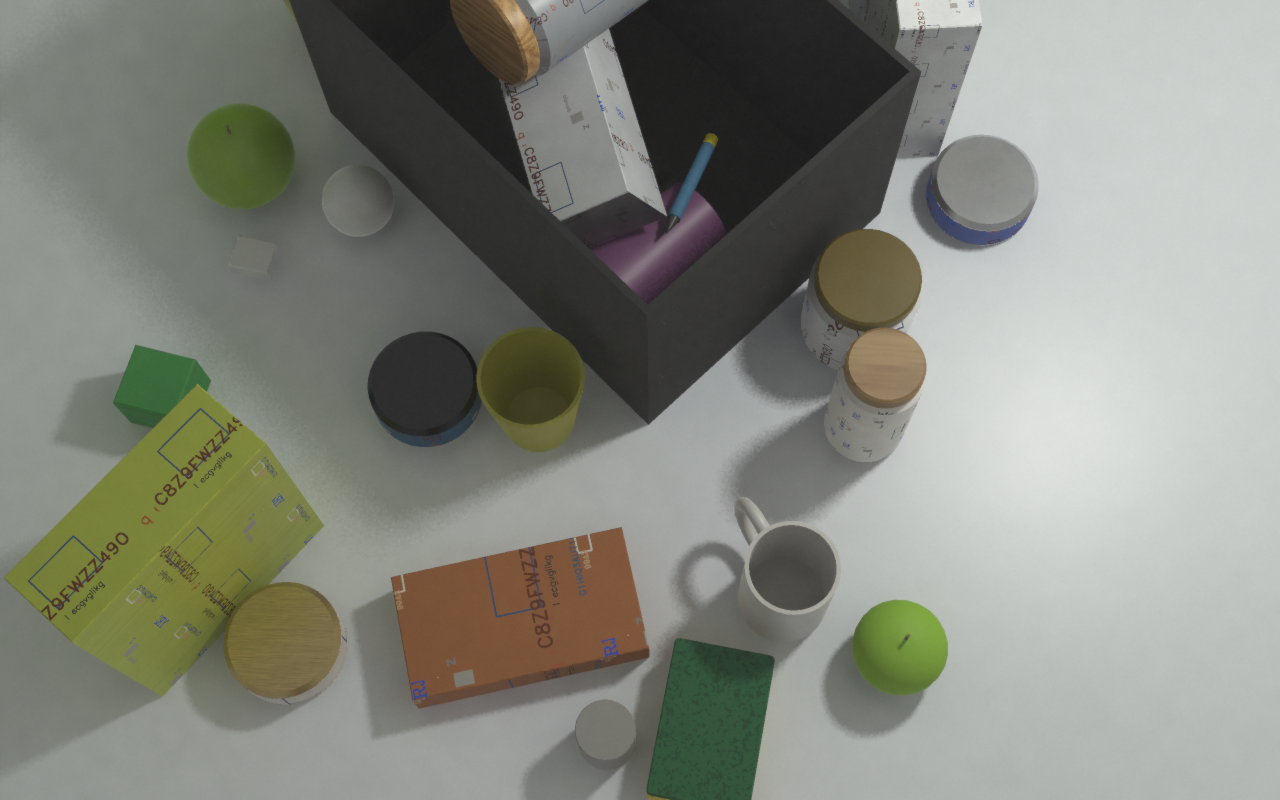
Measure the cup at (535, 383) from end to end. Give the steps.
Actual span ≈ 8.7 cm
Opposite edges: (499, 337), (571, 430)
Span in pixels = sqrt((571 - 499)^2 + (430 - 337)^2) = 118 px
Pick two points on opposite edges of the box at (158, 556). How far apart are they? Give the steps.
Actual span ≈ 16.9 cm
Opposite edges: (76, 644), (266, 444)
Span in pixels = sqrt((266 - 76)^2 + (644 - 444)^2) = 276 px
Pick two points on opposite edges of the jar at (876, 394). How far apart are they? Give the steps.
Actual span ≈ 5.8 cm
Opposite edges: (835, 381), (914, 407)
Span in pixels = sqrt((914 - 835)^2 + (407 - 381)^2) = 83 px
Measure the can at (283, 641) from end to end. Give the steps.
Actual span ≈ 8.9 cm
Opposite edges: (242, 600), (327, 686)
Span in pixels = sqrt((327 - 242)^2 + (686 - 600)^2) = 121 px
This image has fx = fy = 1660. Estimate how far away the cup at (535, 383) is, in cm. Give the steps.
Distance from the camera = focal length * actual span / span in pixels = 1660 * 8.7 / 118 = 122.4 cm
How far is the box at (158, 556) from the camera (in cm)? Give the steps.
Distance from the camera = focal length * actual span / span in pixels = 1660 * 16.9 / 276 = 101.6 cm
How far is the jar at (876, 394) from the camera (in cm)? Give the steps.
Distance from the camera = focal length * actual span / span in pixels = 1660 * 5.8 / 83 = 116.0 cm
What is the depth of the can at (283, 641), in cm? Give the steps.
Distance from the camera = focal length * actual span / span in pixels = 1660 * 8.9 / 121 = 122.1 cm
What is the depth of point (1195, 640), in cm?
122.5
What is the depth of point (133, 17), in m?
1.41
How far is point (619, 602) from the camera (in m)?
1.20
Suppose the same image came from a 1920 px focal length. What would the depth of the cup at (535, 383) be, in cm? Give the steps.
Distance from the camera = focal length * actual span / span in pixels = 1920 * 8.7 / 118 = 141.6 cm
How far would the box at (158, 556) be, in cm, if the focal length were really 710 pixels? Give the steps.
Distance from the camera = focal length * actual span / span in pixels = 710 * 16.9 / 276 = 43.5 cm
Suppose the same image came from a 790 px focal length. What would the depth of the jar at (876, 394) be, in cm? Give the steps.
Distance from the camera = focal length * actual span / span in pixels = 790 * 5.8 / 83 = 55.2 cm
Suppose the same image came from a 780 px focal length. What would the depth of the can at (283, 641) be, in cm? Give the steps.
Distance from the camera = focal length * actual span / span in pixels = 780 * 8.9 / 121 = 57.4 cm
